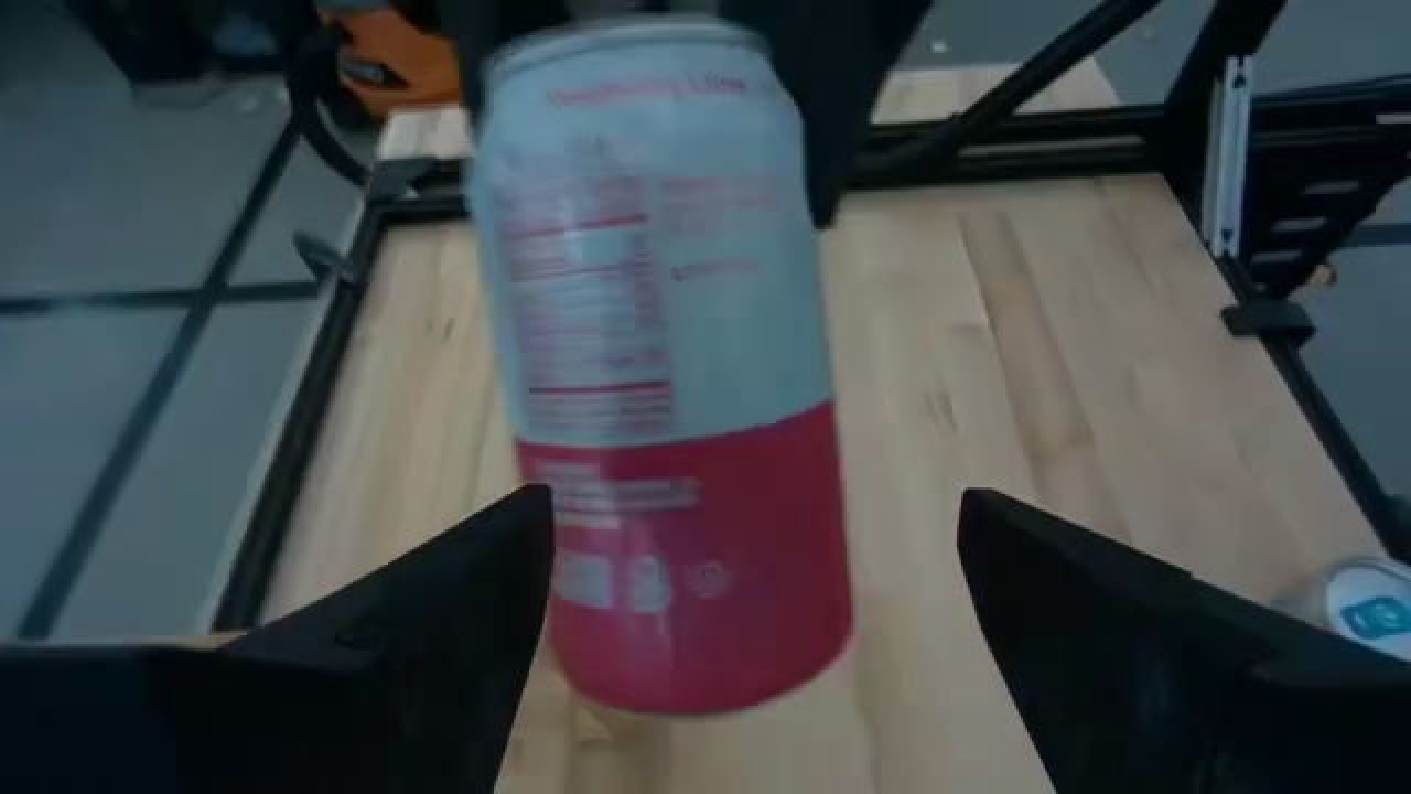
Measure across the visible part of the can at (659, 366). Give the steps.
Real size ≈ 5.6 cm
Endpoints: (506, 387), (825, 344)
Size in the image = √((825 - 506)² + (387 - 344)²) = 322 px
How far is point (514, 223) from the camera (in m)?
0.113
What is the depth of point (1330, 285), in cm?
167.5
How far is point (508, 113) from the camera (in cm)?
11.3
